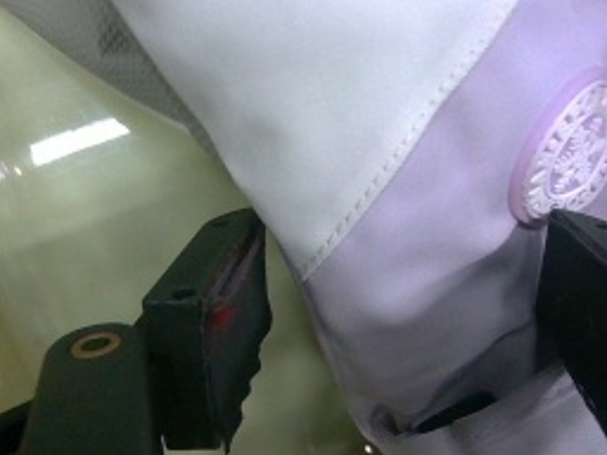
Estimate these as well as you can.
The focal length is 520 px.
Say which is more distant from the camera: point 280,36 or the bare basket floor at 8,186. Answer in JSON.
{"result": "bare basket floor at 8,186"}

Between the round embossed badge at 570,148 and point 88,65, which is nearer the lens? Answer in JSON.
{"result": "round embossed badge at 570,148"}

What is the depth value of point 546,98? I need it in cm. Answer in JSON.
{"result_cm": 7.5}

